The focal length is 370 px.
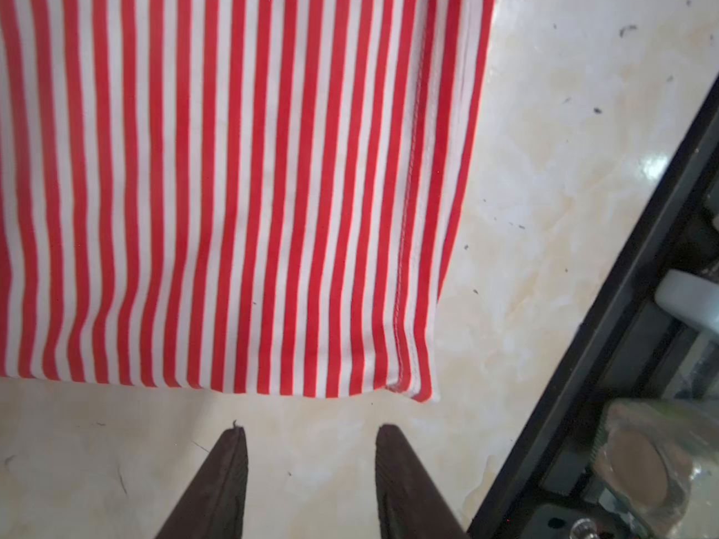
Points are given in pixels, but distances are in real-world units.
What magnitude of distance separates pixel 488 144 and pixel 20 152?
0.181 meters

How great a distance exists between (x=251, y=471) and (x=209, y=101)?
156mm

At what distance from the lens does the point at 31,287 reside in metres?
0.129

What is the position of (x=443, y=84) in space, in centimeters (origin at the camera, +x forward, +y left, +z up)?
(15.1, -3.2, 6.9)

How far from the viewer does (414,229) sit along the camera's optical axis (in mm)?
165

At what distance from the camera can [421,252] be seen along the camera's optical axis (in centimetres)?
16.9

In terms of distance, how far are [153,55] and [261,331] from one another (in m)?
0.108

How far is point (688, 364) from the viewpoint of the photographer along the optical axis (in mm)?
220

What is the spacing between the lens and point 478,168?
6.51 inches

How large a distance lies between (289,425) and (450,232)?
110mm

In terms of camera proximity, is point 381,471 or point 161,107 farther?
point 161,107

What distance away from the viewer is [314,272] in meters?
0.158

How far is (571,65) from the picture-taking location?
16.4cm

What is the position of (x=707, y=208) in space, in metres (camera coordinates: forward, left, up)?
(0.201, -0.161, 0.028)

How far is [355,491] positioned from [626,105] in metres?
0.208

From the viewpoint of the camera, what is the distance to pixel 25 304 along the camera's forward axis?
12.9 cm

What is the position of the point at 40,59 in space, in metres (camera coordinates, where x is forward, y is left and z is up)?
(0.110, 0.110, 0.068)

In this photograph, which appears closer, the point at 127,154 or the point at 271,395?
the point at 127,154

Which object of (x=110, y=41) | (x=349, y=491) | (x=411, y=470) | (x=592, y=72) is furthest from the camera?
(x=349, y=491)

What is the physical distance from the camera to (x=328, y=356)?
16.8 centimetres

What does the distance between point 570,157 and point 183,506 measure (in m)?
0.186

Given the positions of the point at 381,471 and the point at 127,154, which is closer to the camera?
the point at 381,471

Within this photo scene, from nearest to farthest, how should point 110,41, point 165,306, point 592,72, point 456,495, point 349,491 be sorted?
point 110,41
point 165,306
point 592,72
point 349,491
point 456,495
